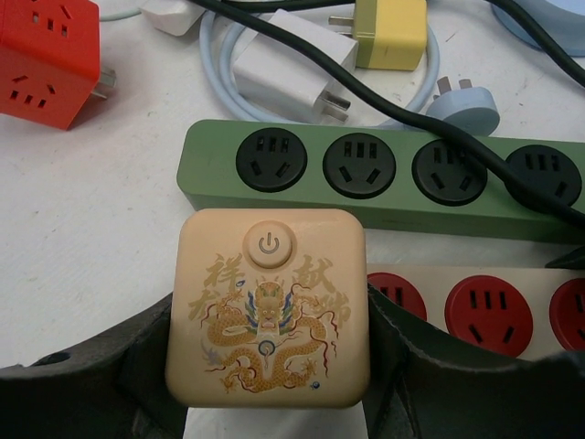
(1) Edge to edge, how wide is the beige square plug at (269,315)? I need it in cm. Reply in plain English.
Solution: The physical width of the beige square plug at (269,315) comes out to 5.4 centimetres.
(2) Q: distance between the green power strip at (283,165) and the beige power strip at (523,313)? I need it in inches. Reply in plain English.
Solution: The Euclidean distance from the green power strip at (283,165) to the beige power strip at (523,313) measures 5.0 inches.
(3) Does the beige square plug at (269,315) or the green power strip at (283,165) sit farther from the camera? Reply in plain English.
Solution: Checking the beige square plug at (269,315) against the green power strip at (283,165), the farther from the camera turns out to be the green power strip.
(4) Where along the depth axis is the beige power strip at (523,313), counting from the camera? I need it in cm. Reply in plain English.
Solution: The depth of the beige power strip at (523,313) is 15.0 centimetres.
